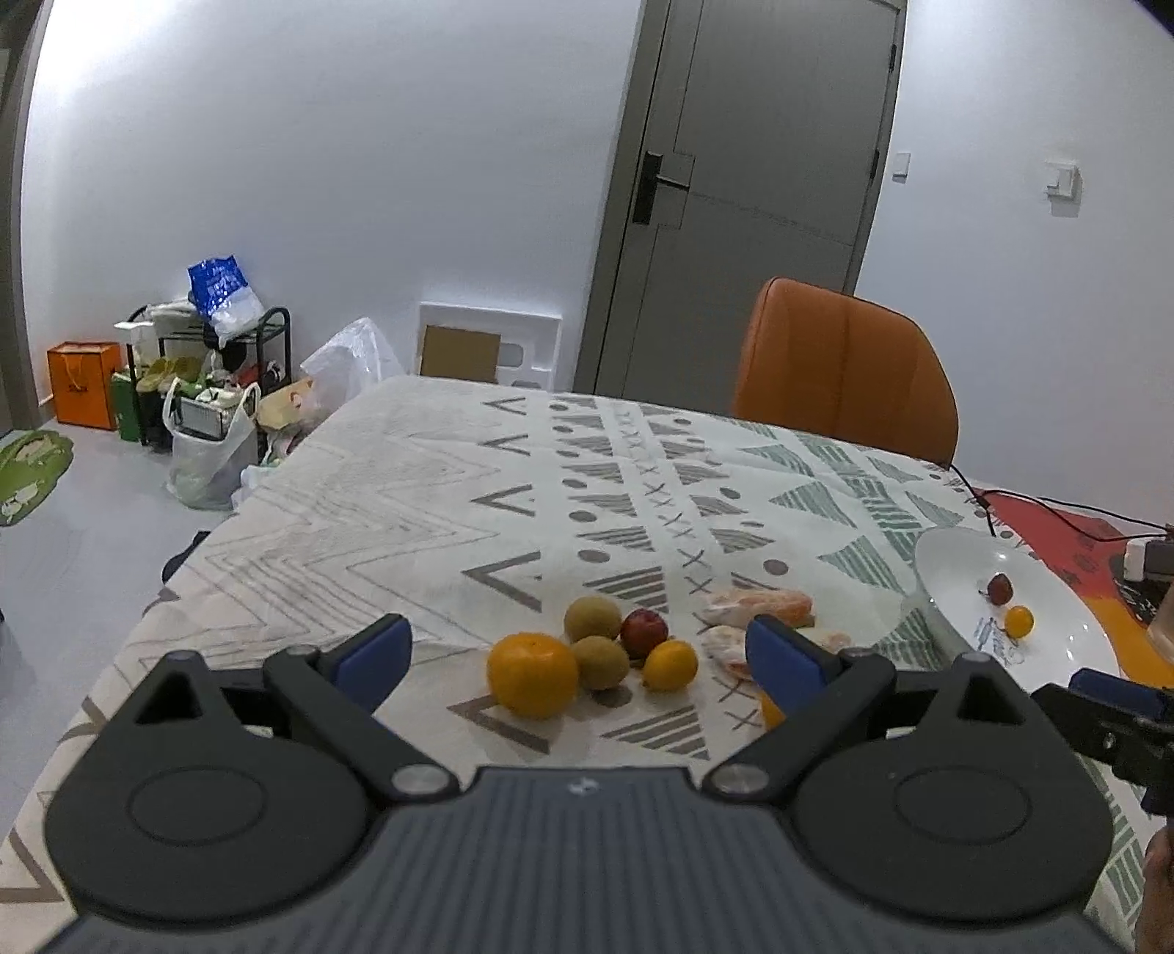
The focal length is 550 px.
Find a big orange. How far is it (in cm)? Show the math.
Pixel: (532, 671)
Edges: (486, 675), (578, 675)
Apparent size = 578 - 486 = 92 px
Real size ~ 3.8 cm
Depth = focal length * real size / apparent size = 550 * 3.8 / 92 = 22.7 cm
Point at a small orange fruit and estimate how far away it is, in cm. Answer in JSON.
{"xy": [670, 667], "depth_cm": 23.9}
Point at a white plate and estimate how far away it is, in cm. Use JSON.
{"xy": [955, 561], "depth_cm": 35.2}
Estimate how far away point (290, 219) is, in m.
1.426
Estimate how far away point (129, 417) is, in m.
1.493
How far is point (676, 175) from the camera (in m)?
1.443
